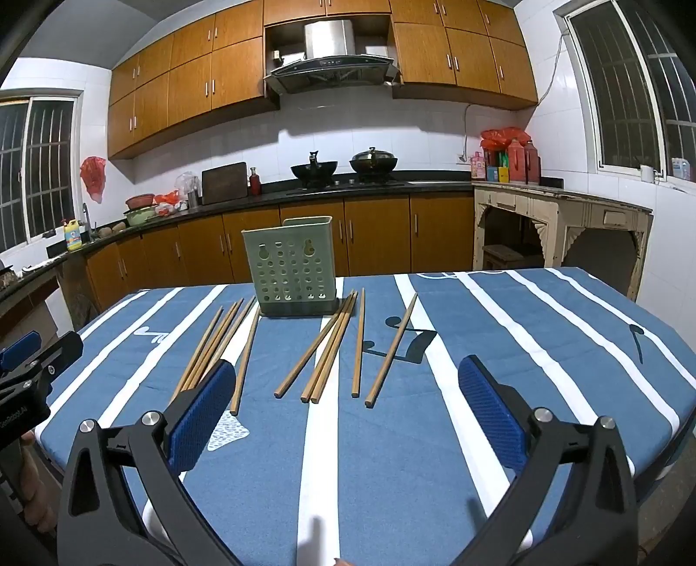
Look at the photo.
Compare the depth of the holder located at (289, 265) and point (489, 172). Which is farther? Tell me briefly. Point (489, 172) is more distant.
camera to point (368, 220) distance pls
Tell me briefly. Close to 1.52 metres.
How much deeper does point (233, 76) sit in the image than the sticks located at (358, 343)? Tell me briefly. It's 1.00 metres deeper.
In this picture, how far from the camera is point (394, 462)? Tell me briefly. Looks like 0.18 metres.
